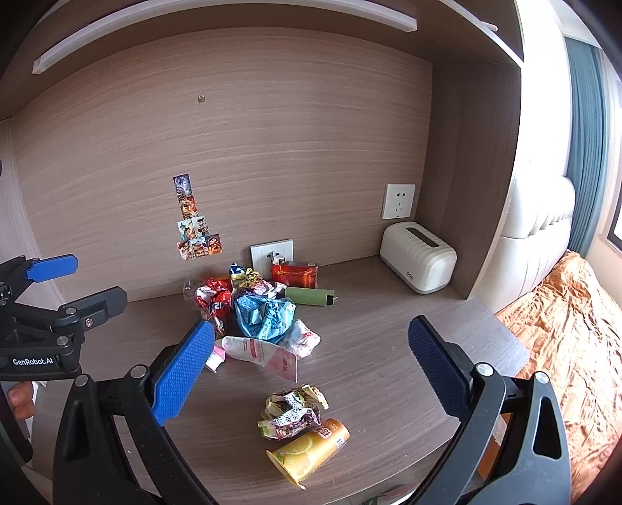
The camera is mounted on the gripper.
Query: What depth would a depth sensor at the camera report for point [258, 366]? Answer in meters. Answer in JSON.
Result: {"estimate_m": 0.332}
Query: What depth would a depth sensor at the camera report for point [393, 369]? Answer in meters. Answer in JSON.
Result: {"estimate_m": 0.326}
Query: What depth would a depth sensor at the camera report for point [511, 268]? Answer in meters. Answer in JSON.
Result: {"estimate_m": 0.565}
Query: What depth would a depth sensor at the camera report for point [115, 289]? Answer in meters. Answer in JSON.
Result: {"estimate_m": 0.114}
Query: What depth would a depth sensor at the camera report for point [197, 136]? Answer in meters. Answer in JSON.
Result: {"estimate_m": 0.322}
Query: What depth would a depth sensor at the camera report for point [372, 392]? Answer in meters. Answer in JSON.
Result: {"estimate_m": 0.294}
Query: Estimate the real-world distance between point [372, 392] and point [415, 257]. Answer in meters. Answer in JSON.
Result: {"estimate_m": 0.282}
Query: How far off is point [415, 257] from whoever took this picture? Answer in meters. Answer in JSON.
Result: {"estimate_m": 0.456}
